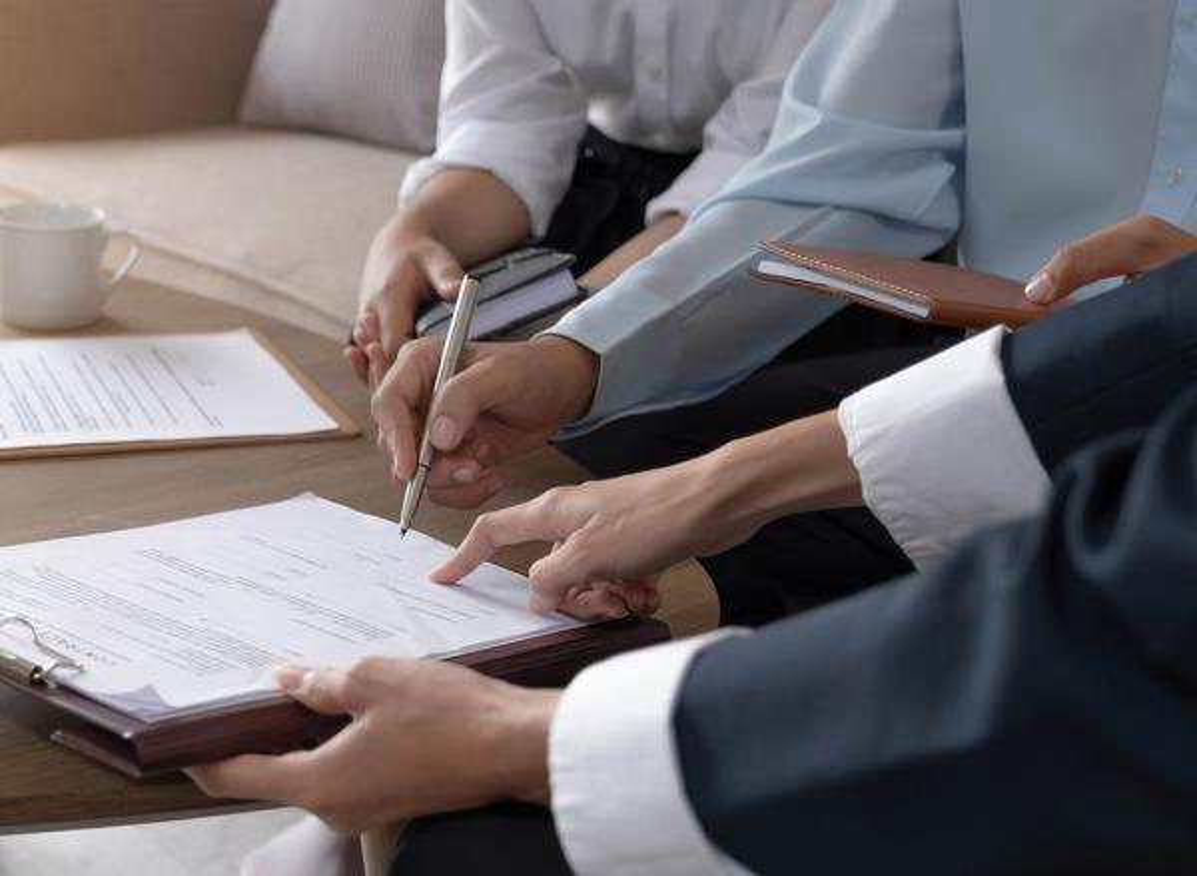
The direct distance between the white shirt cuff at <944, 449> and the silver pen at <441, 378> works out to 33 centimeters.
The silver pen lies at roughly 154 centimeters from the camera.
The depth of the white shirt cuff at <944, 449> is 133 centimeters.
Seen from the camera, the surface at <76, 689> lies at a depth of 124 centimeters.
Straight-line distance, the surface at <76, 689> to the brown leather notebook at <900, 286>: 49 centimeters.
